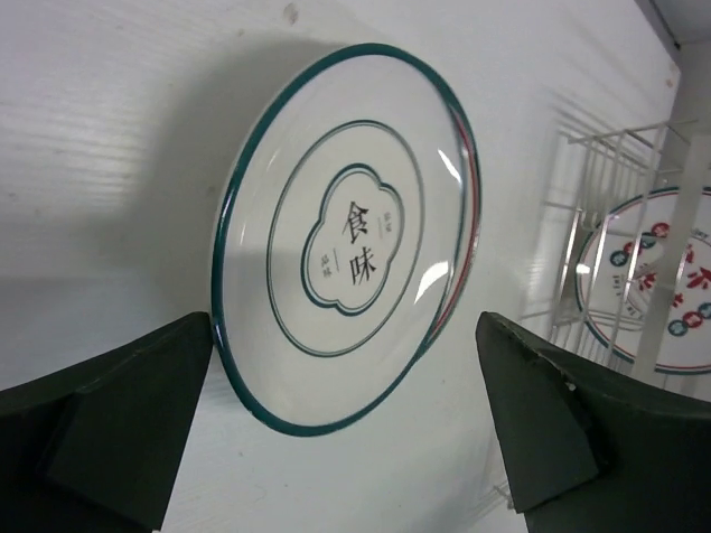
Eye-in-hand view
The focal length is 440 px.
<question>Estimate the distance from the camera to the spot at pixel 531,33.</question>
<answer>The camera depth at the spot at pixel 531,33 is 30.4 centimetres.</answer>
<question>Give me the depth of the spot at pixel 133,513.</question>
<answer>The distance between the lens and the spot at pixel 133,513 is 9.7 centimetres.</answer>
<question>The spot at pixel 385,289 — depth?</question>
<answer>Along the camera's viewing axis, the spot at pixel 385,289 is 23.6 centimetres out.</answer>
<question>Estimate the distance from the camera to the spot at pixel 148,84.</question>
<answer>From the look of it, the spot at pixel 148,84 is 14.8 centimetres from the camera.</answer>
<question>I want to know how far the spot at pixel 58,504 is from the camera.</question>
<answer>The z-distance from the camera to the spot at pixel 58,504 is 7.4 centimetres.</answer>
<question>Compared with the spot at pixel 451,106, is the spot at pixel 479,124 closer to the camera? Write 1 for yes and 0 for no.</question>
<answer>0</answer>
